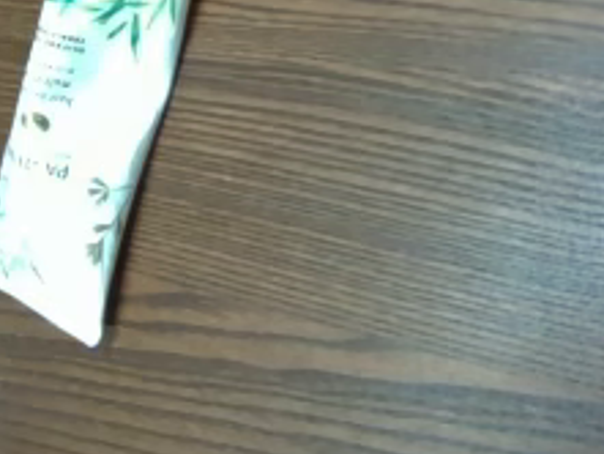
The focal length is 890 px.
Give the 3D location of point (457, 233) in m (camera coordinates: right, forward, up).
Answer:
(0.051, 0.310, -0.002)

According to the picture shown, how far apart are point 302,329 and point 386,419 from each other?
0.044 meters

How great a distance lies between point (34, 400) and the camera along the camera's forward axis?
0.378m

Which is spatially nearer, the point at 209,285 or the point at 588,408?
the point at 588,408

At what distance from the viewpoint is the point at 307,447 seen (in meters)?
0.329

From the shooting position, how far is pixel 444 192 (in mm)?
312

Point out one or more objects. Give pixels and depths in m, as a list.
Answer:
- tube (91,94): 0.332 m

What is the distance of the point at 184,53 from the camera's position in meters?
0.351

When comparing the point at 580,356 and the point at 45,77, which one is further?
the point at 45,77

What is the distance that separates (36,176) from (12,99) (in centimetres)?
6.6

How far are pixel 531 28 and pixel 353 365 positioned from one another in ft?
0.424

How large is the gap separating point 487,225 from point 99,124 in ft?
0.484

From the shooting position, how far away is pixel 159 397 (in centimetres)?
35.3

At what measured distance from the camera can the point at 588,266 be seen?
0.964ft

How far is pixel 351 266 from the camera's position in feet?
1.063

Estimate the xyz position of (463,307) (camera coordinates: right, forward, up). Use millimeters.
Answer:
(53, 309, -27)

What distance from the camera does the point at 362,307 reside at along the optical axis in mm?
322

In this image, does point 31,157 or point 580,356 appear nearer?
point 580,356
